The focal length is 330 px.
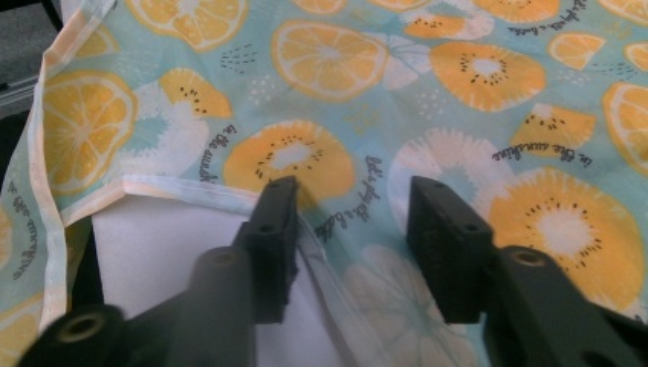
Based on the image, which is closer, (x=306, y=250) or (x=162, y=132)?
(x=306, y=250)

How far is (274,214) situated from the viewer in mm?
79

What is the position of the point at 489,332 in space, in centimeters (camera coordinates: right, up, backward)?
(3.4, -3.1, -6.8)

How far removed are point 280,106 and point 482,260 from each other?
10.8cm

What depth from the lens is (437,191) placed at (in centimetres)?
8.7

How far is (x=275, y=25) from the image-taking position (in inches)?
6.67

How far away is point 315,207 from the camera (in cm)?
10.7

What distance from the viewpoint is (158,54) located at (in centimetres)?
16.7

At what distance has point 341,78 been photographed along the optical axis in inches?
6.08

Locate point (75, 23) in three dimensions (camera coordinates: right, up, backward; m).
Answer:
(-0.129, 0.083, -0.172)

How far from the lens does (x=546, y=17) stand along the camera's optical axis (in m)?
0.172

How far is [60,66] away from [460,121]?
0.192 metres

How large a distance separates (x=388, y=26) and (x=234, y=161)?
111mm

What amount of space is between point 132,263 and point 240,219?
2.03 inches

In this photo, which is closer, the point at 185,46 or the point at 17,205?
the point at 17,205

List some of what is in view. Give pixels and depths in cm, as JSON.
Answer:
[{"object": "cloth", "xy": [459, 75], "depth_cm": 15.4}]

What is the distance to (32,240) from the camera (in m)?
0.118

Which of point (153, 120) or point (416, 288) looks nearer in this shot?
point (416, 288)
